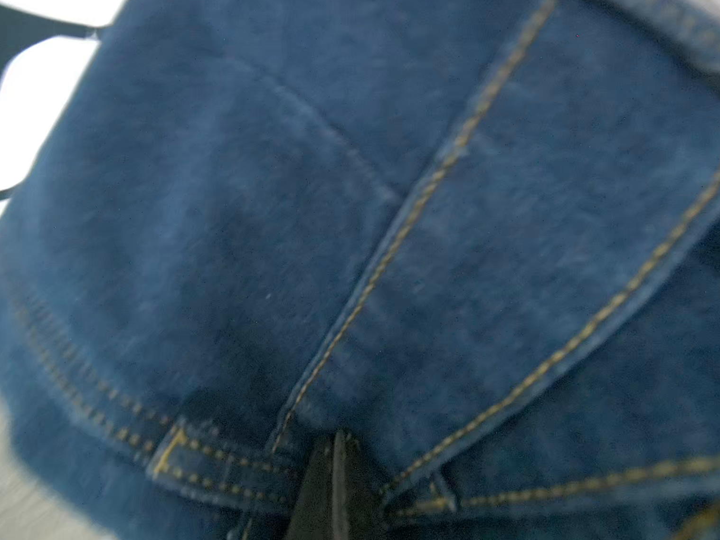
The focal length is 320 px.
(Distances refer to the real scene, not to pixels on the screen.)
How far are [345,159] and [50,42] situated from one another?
0.734ft

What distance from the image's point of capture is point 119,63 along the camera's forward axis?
82 millimetres

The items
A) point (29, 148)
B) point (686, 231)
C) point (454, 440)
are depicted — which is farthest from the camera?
point (29, 148)

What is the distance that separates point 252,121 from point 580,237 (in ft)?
0.253

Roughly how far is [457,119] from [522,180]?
0.060 ft

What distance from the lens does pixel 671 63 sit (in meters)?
0.064

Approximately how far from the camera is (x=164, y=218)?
8.0cm

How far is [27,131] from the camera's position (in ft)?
0.661

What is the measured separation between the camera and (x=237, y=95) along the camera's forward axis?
0.258 ft

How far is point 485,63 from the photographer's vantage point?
6.8 centimetres

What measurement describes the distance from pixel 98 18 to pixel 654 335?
279mm

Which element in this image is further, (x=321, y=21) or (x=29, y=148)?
(x=29, y=148)

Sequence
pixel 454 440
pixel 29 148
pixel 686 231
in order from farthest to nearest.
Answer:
pixel 29 148
pixel 454 440
pixel 686 231

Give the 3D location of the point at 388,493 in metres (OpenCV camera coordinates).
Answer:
(0.008, 0.057, 0.089)

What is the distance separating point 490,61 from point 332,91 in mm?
34

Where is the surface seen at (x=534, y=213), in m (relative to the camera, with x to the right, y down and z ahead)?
(0.035, -0.011, 0.068)

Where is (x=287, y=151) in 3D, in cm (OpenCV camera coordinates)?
(-1.8, -2.7, 7.7)

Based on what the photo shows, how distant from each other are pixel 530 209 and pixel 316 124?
5.1cm

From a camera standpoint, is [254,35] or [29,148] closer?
[254,35]

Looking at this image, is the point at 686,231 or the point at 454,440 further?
the point at 454,440

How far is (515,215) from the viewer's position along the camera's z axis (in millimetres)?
69

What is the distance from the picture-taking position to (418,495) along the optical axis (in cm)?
8.7

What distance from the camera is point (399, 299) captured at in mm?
81
